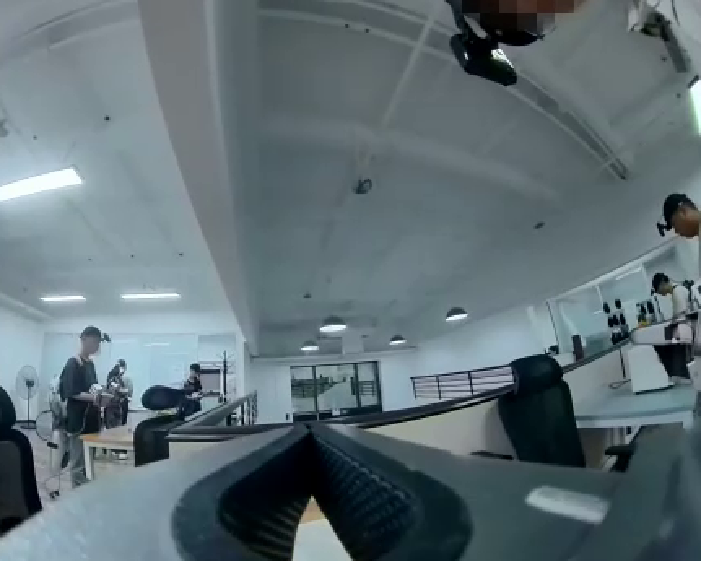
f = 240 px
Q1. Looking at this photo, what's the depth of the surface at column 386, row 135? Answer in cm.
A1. 256.3

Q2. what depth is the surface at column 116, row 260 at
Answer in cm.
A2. 344.2

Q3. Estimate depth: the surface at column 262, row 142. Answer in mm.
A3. 2330

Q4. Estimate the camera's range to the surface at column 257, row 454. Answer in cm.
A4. 7.0

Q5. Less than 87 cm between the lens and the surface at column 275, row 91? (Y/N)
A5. N

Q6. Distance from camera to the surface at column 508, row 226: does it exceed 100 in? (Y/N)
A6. Y

